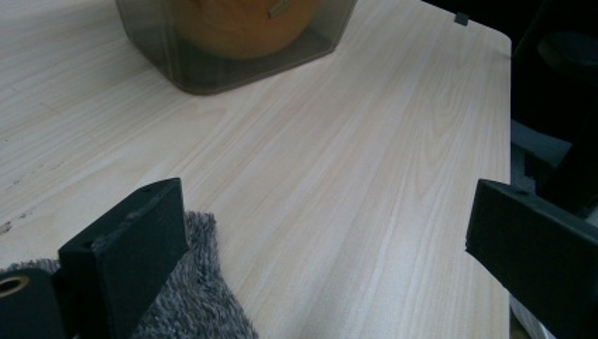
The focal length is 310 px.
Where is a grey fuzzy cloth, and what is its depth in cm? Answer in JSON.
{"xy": [193, 311], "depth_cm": 13.9}
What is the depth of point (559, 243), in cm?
6.1
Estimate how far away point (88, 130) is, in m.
0.208
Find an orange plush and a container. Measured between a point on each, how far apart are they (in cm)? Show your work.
Orange plush: pixel (237, 28), depth ≈ 22.8 cm
Container: pixel (219, 44), depth ≈ 22.8 cm
Difference across the image ≈ 1.8 cm
Depth difference = 22.8 − 22.8 = 0.0 cm
Distance = √(difference across the image² + depth difference²) = √(1.8² + 0.0²) = 1.8 cm
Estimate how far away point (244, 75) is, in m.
0.266
